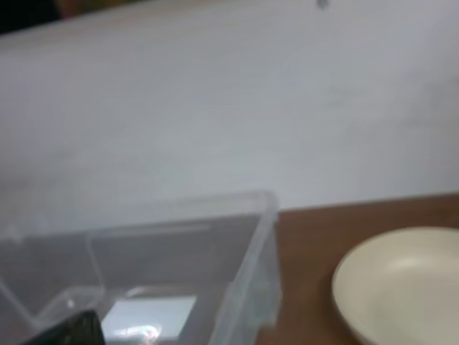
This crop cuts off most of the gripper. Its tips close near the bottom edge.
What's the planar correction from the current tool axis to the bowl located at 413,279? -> right 16.7 centimeters / down 21.1 centimeters
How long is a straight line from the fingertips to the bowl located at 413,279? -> 40.1 centimeters
